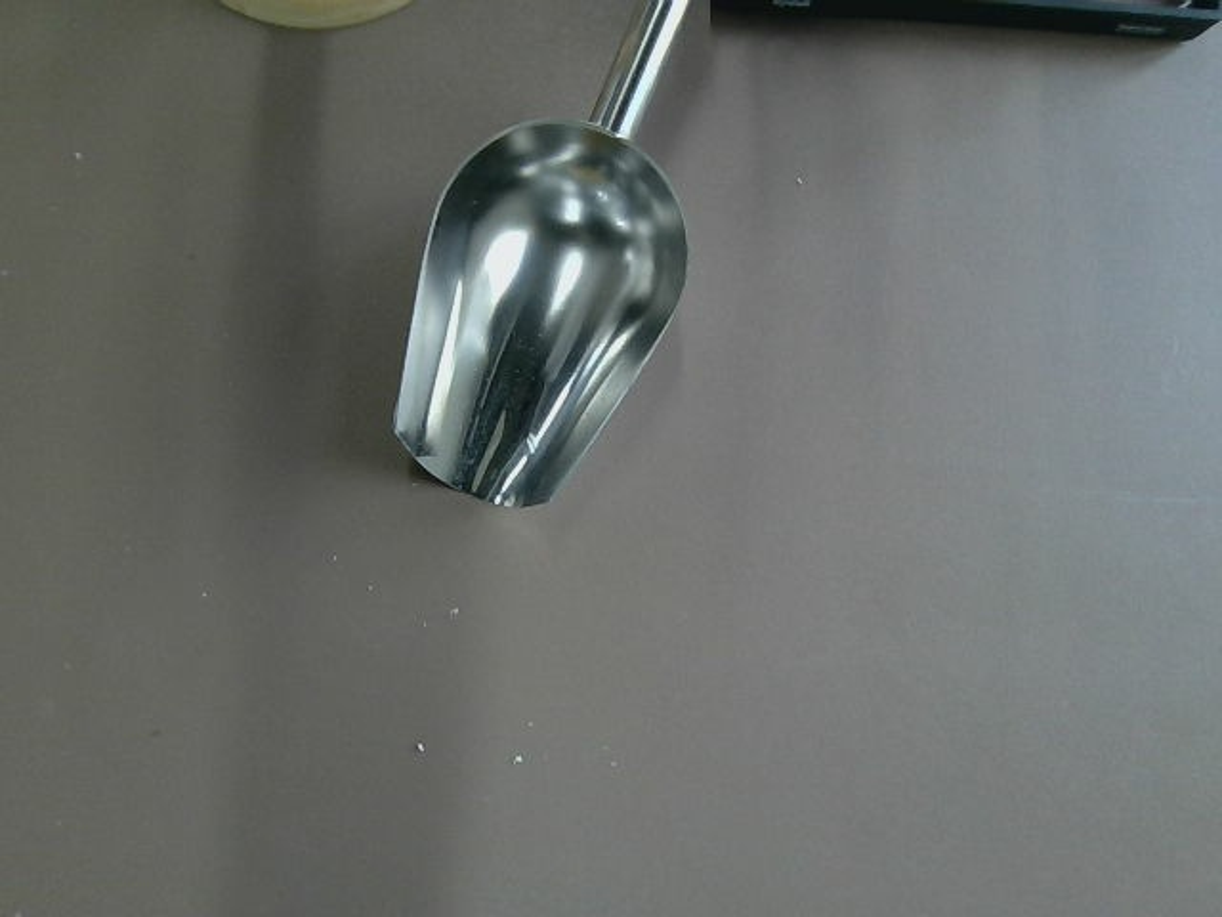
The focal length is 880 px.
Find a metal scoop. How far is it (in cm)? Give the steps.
Pixel: (558, 243)
Endpoints: (435, 218), (685, 272)
Span in pixels = sqrt((685 - 435)**2 + (272 - 218)**2) = 256 px
Physical span ~ 9.5 cm
Distance from the camera = focal length * physical span / span in pixels = 880 * 9.5 / 256 = 32.7 cm
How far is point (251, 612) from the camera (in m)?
0.36
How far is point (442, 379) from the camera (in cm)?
33.9
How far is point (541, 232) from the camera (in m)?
0.34
